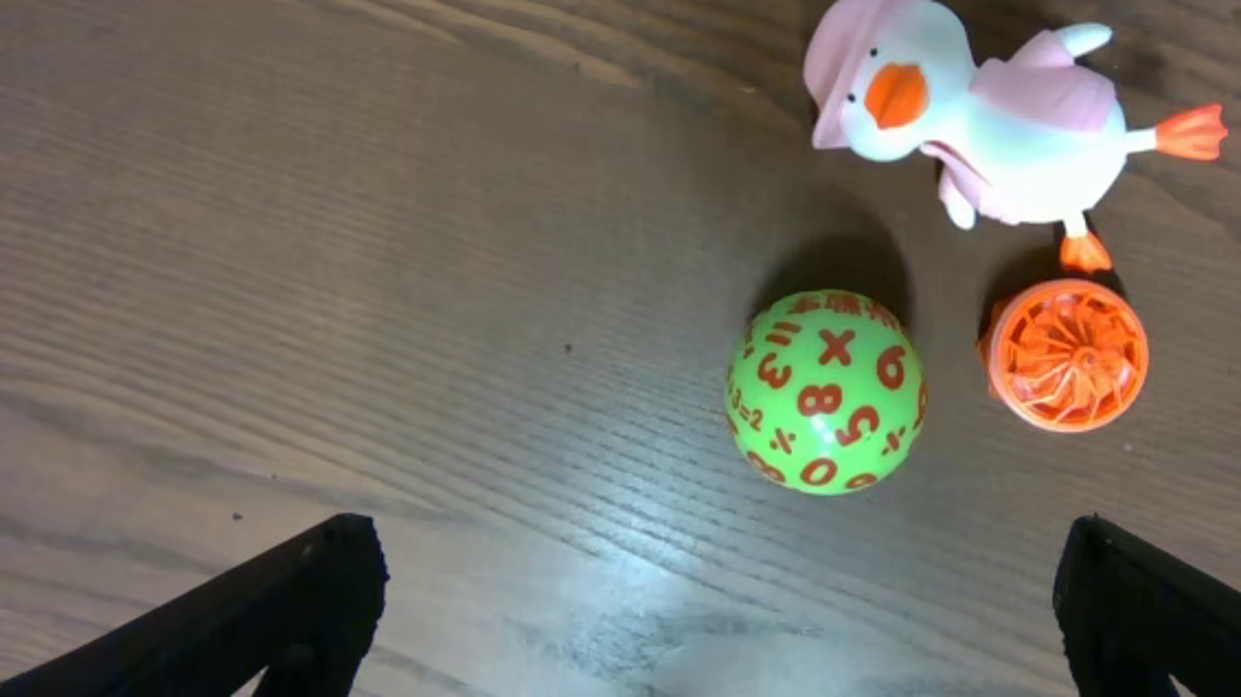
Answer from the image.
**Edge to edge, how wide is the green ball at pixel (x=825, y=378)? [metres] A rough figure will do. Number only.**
0.06

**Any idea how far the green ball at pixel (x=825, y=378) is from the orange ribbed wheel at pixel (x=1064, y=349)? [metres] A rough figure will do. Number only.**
0.09

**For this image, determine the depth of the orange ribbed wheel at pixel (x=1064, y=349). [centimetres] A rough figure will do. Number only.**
24

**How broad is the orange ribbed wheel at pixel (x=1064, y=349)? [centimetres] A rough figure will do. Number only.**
5

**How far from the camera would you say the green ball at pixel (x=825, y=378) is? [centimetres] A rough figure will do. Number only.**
21

